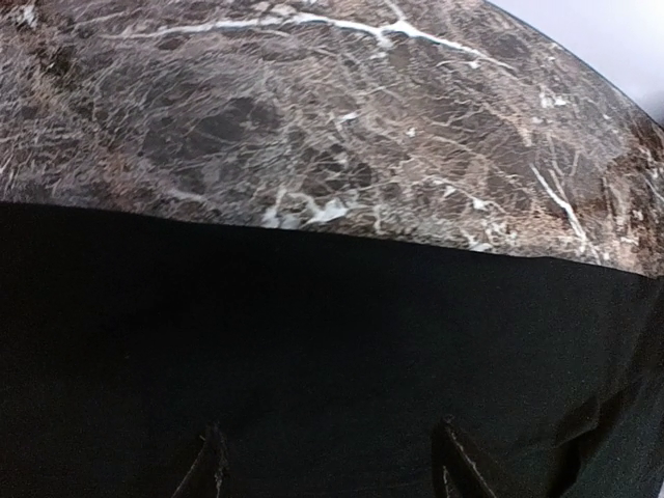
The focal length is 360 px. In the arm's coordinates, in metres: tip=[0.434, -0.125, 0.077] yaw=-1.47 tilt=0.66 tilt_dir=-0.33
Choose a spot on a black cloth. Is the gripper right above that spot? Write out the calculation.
Black cloth: pixel (326, 348)
Where the gripper would land: (288, 394)
Gap right in the image ~ 0.017 m
Gap up in the image ~ 0.021 m
Image right, in the arm's axes = (cos(yaw), sin(yaw)) = (cos(-1.47), sin(-1.47)) = (0.101, -0.995)
Image up, in the arm's axes = (-sin(yaw), cos(yaw)) = (0.995, 0.101)
Move = gap right * image right + gap up * image up = 0.017 * (0.101, -0.995) + 0.021 * (0.995, 0.101) = (0.023, -0.015) m
Goal = tip + move = (0.434, -0.125) + (0.023, -0.015) = (0.457, -0.140) m
Distance to move = sqrt(0.023**2 + (-0.015)**2) = 0.027 m
Lined up (within 0.02 m)? 0.027 >= 0.02, so no
